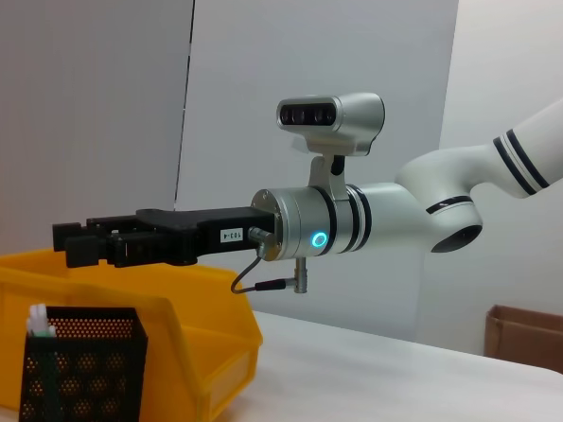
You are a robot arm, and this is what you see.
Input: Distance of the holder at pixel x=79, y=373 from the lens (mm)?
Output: It's about 355 mm away.
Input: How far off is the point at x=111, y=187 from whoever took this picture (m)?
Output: The point at x=111, y=187 sits about 0.765 m away.
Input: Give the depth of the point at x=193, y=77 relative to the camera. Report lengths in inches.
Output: 36.4 in, roughly.
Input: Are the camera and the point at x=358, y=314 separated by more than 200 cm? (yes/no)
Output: no
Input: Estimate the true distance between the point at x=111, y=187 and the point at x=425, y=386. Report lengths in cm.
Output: That's roughly 46.3 cm.
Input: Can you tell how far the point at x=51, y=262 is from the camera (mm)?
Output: Close to 563 mm.
